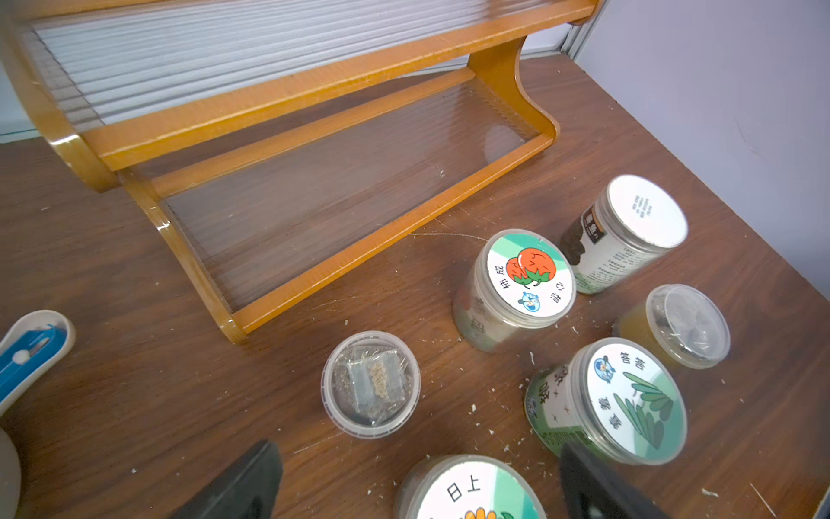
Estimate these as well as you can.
For a straight-on approach to the white-lidded jar at x=632, y=225, what lateral and vertical repositioning does the gripper need first? Answer in cm. Round it. Right by 20 centimeters; up by 0 centimeters.
How much distance separates the camera from the small cup at x=675, y=323? Answer in cm. Round it. 28 centimeters.
Looking at the image, does the small cup at x=675, y=323 sit to the right of the end effector? Write 1 for yes and 0 for no. 1
